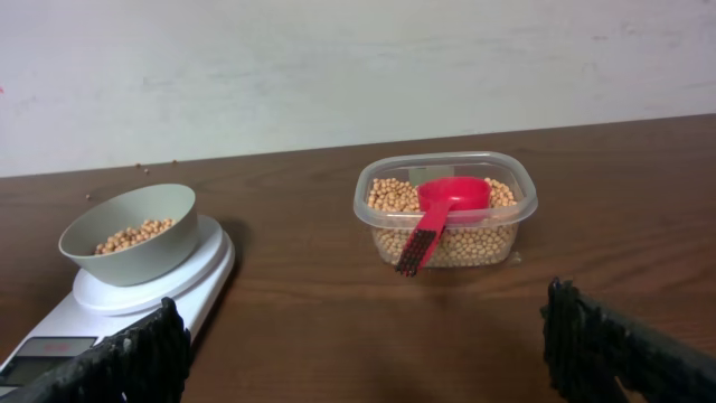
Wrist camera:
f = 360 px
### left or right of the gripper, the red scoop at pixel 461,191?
right

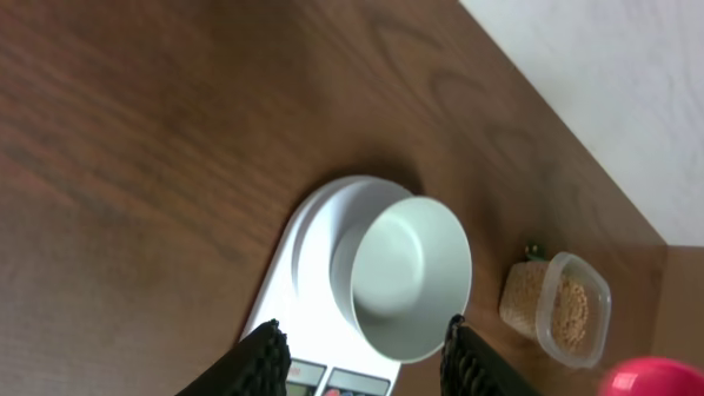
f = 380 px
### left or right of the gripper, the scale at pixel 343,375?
left

